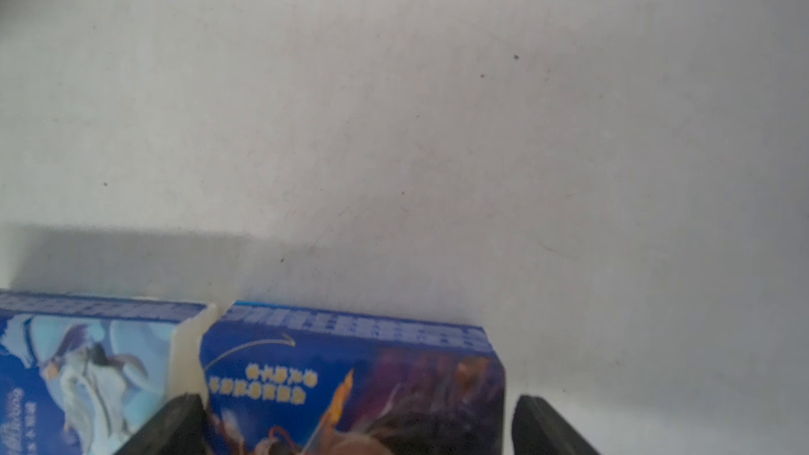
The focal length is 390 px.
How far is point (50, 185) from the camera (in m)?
0.121
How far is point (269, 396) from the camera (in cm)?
9.0
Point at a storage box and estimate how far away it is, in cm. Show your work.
Position in the image: (356, 412)
Endpoints: (209, 420), (501, 436)
Apparent span = sqrt((501 - 209)^2 + (436 - 420)^2) = 292 px
True span ≈ 6.7 cm
Depth = focal length * true span / apparent span = 390 * 6.7 / 292 = 8.9 cm
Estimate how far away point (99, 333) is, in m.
0.096
